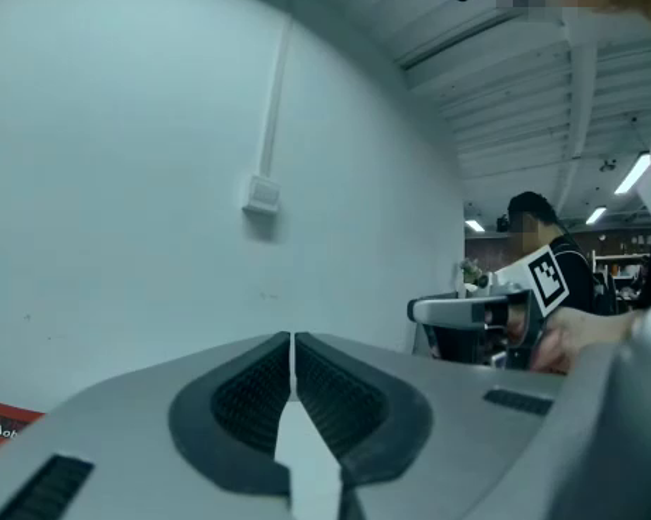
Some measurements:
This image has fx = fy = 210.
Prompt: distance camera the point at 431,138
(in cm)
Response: 140.8

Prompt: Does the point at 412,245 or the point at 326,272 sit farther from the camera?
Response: point at 412,245

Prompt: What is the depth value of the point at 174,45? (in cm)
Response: 31.2

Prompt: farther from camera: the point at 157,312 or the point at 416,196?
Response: point at 416,196

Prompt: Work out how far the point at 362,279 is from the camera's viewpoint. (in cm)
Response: 84.1

